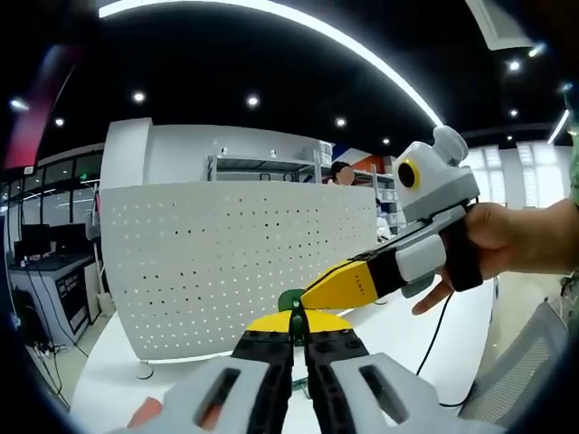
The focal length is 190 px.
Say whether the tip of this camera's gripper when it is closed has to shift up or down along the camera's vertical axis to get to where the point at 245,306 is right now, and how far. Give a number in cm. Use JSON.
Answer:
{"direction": "down", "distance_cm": 12.4}

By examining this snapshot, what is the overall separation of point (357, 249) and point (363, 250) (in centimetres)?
2.6

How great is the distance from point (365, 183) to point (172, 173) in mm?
3716

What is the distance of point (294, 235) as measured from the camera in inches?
16.48

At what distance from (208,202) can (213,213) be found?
2.3cm

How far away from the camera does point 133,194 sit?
0.820ft

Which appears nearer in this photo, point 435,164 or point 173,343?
point 435,164

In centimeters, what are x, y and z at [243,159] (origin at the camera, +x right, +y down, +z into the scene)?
(-63.9, -77.8, 226.3)

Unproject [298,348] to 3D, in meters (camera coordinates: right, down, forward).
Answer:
(0.008, 0.286, 0.362)

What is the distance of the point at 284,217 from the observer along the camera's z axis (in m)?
0.407

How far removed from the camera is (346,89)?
239.2 centimetres

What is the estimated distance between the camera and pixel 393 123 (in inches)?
131.67

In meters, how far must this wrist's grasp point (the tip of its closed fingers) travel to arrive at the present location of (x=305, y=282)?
0.323

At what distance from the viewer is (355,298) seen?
0.104m

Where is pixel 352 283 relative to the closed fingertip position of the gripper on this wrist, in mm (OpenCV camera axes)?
(36, -14, -20)

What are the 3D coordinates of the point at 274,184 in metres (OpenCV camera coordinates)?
(-0.042, -0.077, 0.396)

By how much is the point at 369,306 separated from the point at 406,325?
0.527 feet

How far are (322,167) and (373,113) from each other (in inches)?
64.73

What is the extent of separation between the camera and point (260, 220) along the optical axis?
379mm

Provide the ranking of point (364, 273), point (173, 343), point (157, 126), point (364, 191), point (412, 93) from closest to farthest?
point (364, 273), point (173, 343), point (364, 191), point (412, 93), point (157, 126)

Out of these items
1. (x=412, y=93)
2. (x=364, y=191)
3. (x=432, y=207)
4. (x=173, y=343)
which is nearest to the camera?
(x=432, y=207)

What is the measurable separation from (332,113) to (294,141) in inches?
35.35

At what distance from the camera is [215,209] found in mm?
334

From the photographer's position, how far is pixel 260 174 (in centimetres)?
297.6

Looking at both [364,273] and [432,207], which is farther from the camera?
[432,207]

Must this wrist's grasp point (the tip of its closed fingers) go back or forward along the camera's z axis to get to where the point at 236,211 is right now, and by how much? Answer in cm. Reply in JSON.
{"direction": "forward", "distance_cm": 23.0}

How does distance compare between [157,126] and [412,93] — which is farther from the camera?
[157,126]
